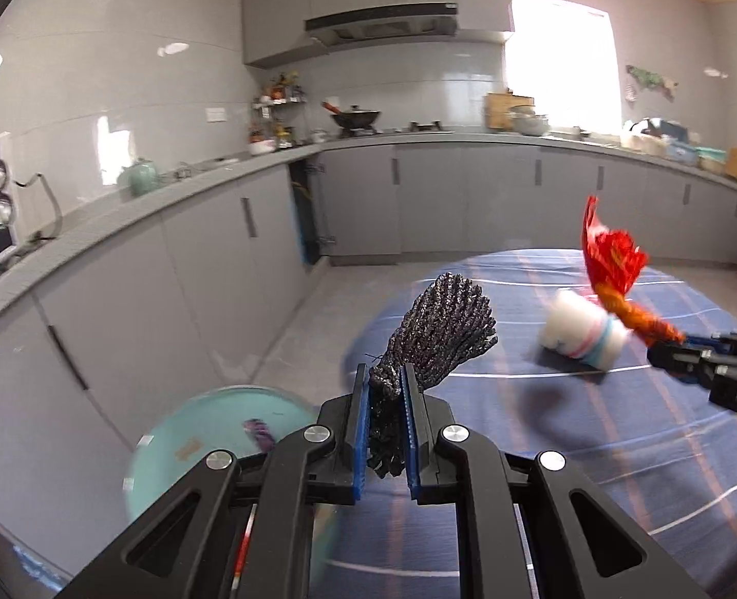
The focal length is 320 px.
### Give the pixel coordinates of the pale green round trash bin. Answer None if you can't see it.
(212, 436)

